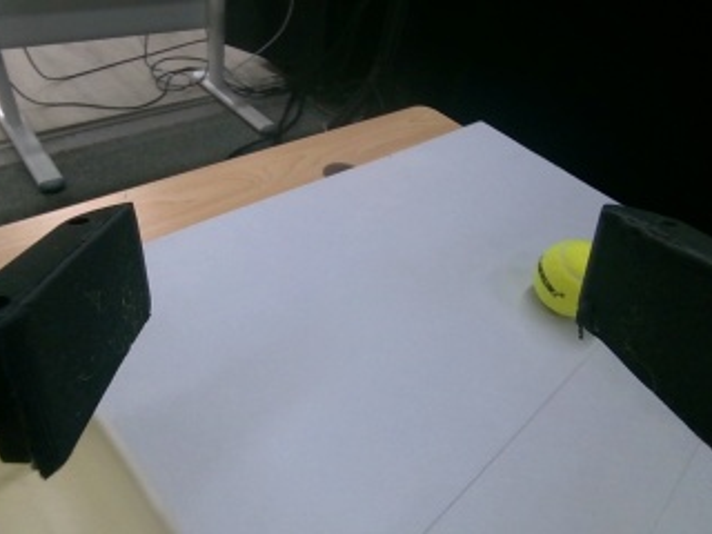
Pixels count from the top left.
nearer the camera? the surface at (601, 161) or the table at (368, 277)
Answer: the table at (368, 277)
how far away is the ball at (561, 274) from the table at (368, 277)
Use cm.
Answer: 15.9 cm
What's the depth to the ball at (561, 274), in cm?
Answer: 40.2 cm
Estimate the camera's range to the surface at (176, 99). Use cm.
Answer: 196.8 cm
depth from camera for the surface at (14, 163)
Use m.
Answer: 1.466 m
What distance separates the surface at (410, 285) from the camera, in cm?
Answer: 42.6 cm
